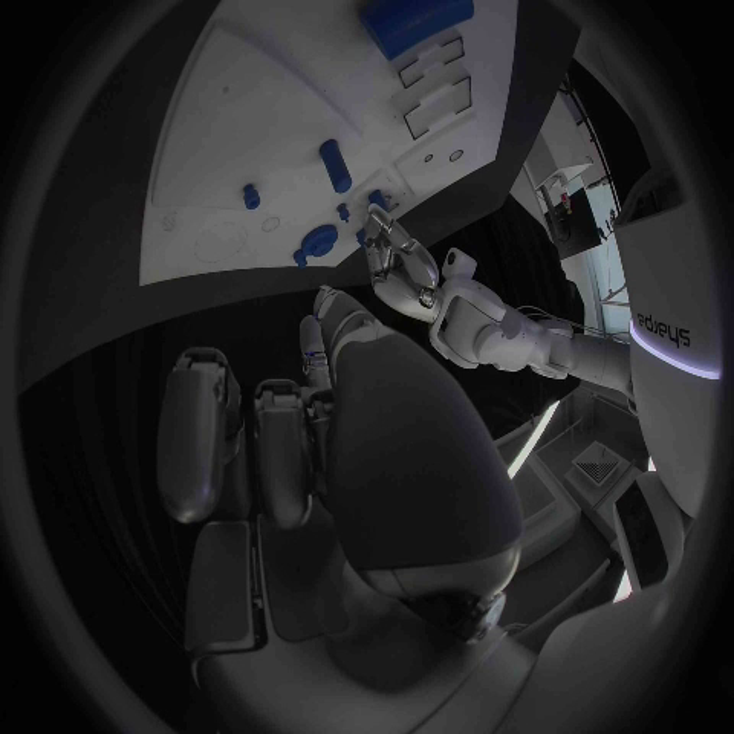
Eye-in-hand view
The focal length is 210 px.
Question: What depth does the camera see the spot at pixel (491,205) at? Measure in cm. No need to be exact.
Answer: I'd say 48 centimetres.

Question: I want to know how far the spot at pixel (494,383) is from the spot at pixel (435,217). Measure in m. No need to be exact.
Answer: The distance is about 0.99 metres.

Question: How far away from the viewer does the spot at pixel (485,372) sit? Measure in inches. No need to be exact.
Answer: 44 inches or so.

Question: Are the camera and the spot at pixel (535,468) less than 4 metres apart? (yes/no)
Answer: yes

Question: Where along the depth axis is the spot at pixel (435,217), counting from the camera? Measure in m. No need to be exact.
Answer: Depth: 0.44 metres.

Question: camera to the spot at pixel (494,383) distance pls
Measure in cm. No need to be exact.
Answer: Roughly 110 centimetres from the viewpoint.

